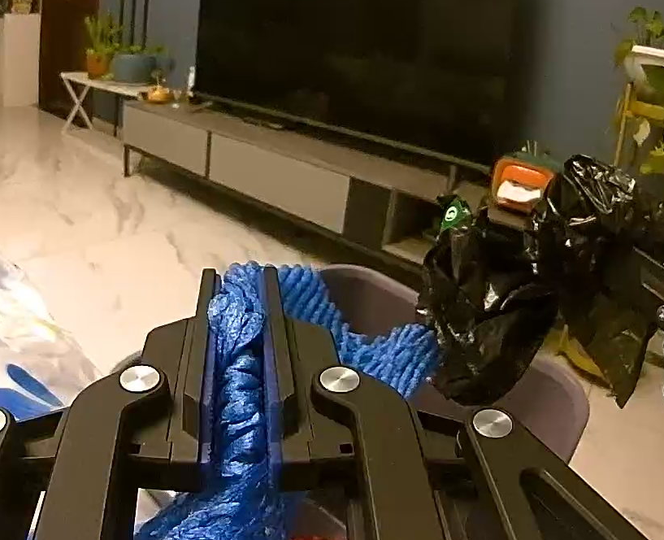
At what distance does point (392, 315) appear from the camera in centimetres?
36.9

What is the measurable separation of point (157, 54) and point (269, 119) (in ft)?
3.09

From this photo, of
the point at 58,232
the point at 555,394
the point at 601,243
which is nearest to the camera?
the point at 601,243

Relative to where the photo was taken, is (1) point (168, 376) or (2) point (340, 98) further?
(2) point (340, 98)

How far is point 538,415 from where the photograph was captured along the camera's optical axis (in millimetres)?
307

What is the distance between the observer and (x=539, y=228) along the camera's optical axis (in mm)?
169

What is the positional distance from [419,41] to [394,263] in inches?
27.03

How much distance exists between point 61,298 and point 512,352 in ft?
4.53

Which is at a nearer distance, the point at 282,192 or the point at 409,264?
the point at 409,264

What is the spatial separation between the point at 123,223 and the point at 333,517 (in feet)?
5.23

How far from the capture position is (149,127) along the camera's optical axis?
2.01 metres

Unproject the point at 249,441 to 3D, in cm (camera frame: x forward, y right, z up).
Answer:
(9.8, -1.5, -3.6)

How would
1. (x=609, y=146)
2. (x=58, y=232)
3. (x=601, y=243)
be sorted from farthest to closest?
(x=58, y=232), (x=609, y=146), (x=601, y=243)

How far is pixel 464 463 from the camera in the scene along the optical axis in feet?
0.25

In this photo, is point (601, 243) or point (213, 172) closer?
point (601, 243)

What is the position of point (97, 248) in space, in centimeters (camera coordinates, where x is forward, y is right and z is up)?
(156.8, -79.6, 5.3)

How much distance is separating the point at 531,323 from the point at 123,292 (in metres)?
1.38

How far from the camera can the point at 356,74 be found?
159.2 centimetres

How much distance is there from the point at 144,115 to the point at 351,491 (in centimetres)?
223.6

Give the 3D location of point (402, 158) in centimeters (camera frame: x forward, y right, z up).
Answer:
(165.2, 24.6, 37.1)

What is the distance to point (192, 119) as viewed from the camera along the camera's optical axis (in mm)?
1923

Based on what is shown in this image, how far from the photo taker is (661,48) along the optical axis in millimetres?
958

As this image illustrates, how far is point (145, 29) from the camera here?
8.020 feet
